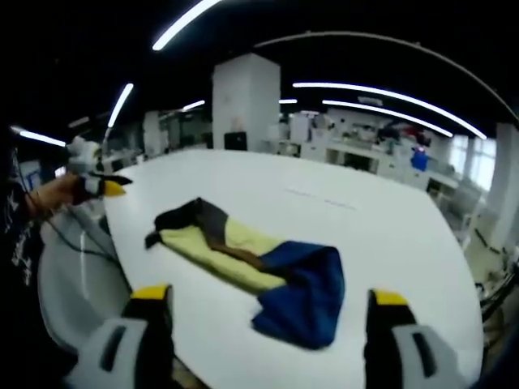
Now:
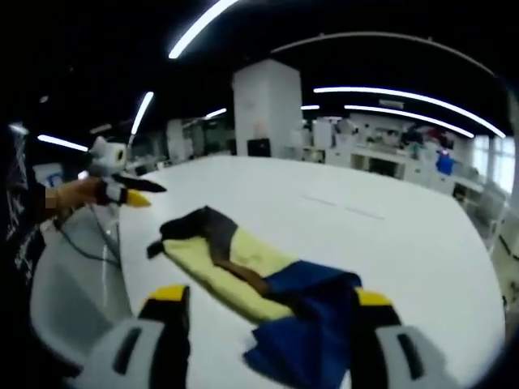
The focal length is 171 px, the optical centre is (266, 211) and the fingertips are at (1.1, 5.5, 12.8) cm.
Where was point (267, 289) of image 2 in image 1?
[263, 265]
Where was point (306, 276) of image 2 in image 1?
[295, 252]
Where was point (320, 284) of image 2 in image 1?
[308, 258]
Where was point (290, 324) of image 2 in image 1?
[286, 291]
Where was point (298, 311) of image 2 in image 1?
[291, 280]
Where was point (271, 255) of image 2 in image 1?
[262, 238]
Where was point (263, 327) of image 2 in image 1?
[263, 296]
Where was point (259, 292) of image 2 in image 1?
[256, 268]
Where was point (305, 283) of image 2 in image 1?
[295, 258]
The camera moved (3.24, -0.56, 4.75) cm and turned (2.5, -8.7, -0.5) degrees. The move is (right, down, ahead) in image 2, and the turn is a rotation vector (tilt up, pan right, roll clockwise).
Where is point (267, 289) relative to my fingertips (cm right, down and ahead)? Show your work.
In image 1: (263, 265)
Lens distortion: small
With the camera's turn undone = (263, 265) rotated by (-2.5, 8.7, 0.5) degrees = (289, 274)
Disparity in x = 289 - 267 = 22 px
Pixels from centre = 289 - 266 = 23 px
Depth = (focal length · move right - pixels from centre · move ahead) / disparity = (171 · 3.24 - 23 · 4.75) / 22 = (554.04 - 109.25) / 22 = 444.79 / 22 = 20.2 cm
Right of the camera ≈ 0.1 cm
Down from the camera ≈ 10.0 cm
Offset = (right, down, depth) - fingertips = (0.1, 10.0, 20.2) - (1.1, 5.5, 12.8) = (-1.0, 4.5, 7.4) cm
Between the fingers? no
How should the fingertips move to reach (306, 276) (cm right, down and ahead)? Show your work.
In image 1: (295, 252)
Lens distortion: too large to triangulate
Depth by eye ≈ 19.8 cm
Right of the camera ≈ 5.0 cm
Down from the camera ≈ 8.2 cm
Offset = (right, down, depth) - fingertips = (5.0, 8.2, 19.8) - (1.1, 5.5, 12.8) = (3.9, 2.7, 7.0) cm
Between the fingers? no
